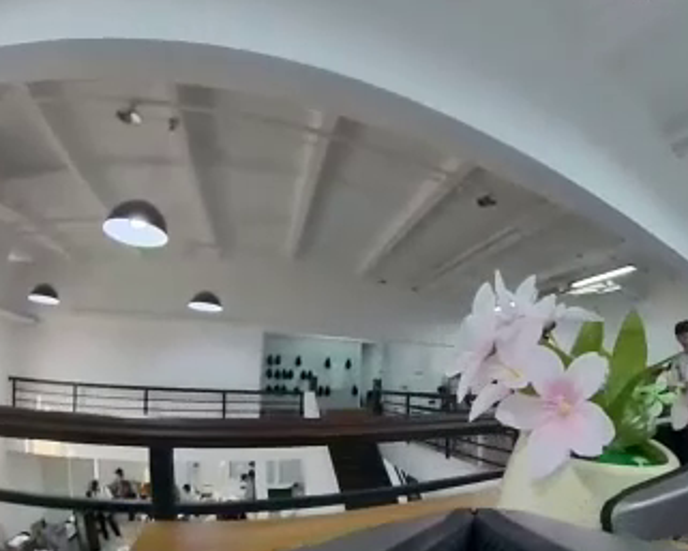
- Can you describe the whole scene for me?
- This is a wide, distorted view of a bright two-level indoor space with white walls and a beamed ceiling. Pink and white blossoms with green leaves stand in a pale pot in the foreground, beside a dark railing. Beyond the railing, people can be seen on the lower floor, and there is another railed walkway across the way.
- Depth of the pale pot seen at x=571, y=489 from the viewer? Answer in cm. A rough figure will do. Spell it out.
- Ten centimetres.
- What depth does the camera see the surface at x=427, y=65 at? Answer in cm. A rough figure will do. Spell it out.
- One hundred thirty-seven centimetres.
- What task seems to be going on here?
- No clear task is visible; the camera is just looking out over a railing into a large indoor space.
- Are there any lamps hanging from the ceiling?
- Yes, dome-shaped ones.
